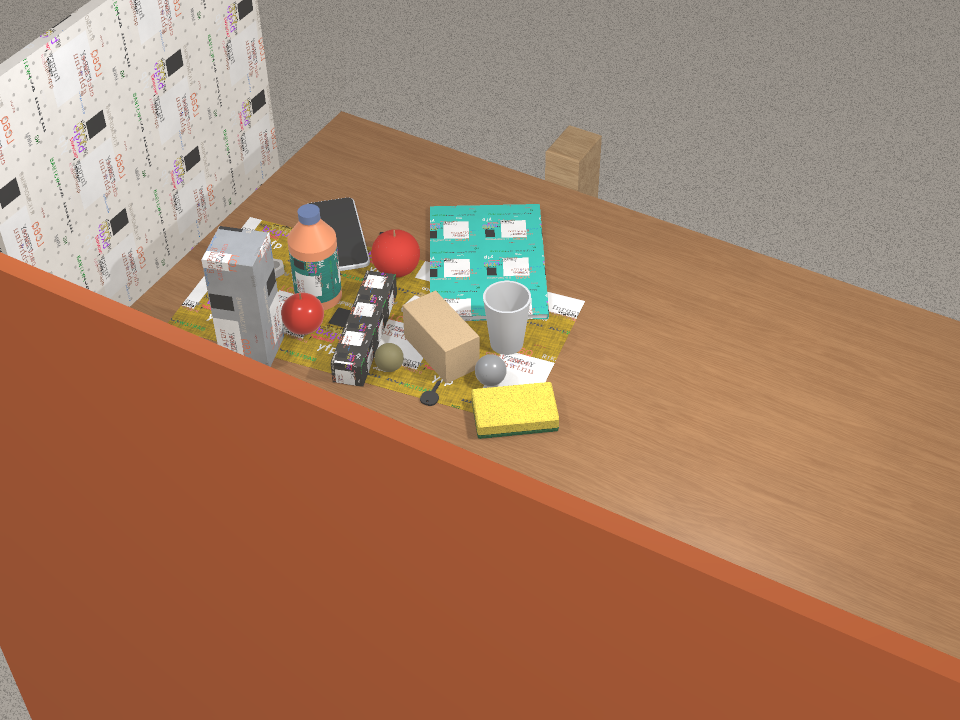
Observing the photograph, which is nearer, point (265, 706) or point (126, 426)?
point (126, 426)

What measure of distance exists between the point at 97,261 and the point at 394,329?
0.520 m

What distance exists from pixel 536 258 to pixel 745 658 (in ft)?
3.358

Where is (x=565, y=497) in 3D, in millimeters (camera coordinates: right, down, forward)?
(71, 114, 1192)

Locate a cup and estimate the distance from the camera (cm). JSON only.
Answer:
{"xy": [506, 315], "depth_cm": 192.3}

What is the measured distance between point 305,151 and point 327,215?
0.592 feet

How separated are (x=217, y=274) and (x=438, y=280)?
357 millimetres

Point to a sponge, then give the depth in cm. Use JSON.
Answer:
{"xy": [515, 410], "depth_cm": 188.0}

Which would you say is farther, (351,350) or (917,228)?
(917,228)

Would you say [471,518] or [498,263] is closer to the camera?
[471,518]

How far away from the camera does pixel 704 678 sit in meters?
1.229

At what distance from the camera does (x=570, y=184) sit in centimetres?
352.3

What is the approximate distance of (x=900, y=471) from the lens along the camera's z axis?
6.019 ft

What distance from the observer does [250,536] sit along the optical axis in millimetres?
1485

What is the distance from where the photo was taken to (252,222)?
7.203 ft

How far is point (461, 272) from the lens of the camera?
2095 millimetres

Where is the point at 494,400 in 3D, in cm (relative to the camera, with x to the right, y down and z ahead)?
(1.9, 5.3, 189.3)

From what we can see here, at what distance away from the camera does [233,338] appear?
6.364 feet

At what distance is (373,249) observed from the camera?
2.075 m
